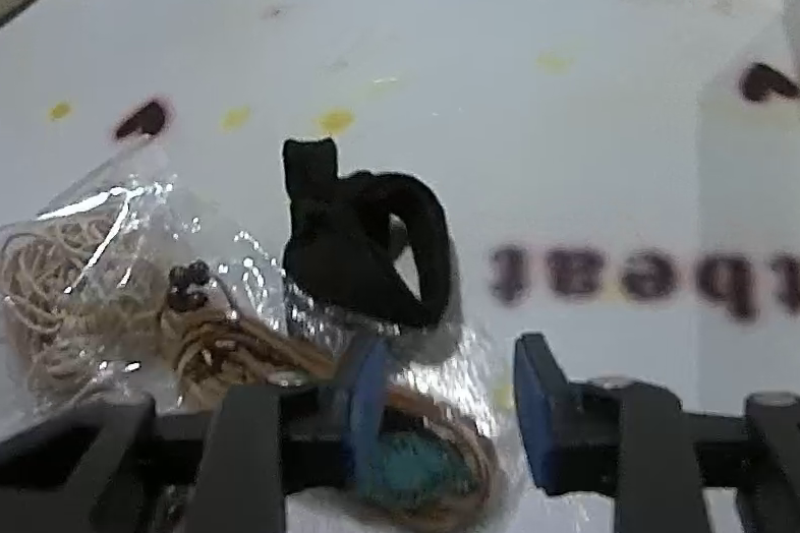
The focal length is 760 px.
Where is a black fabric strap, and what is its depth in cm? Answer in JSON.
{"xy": [339, 257], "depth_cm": 24.0}
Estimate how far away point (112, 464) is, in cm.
7.0
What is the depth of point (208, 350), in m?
0.227
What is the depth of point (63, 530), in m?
0.055
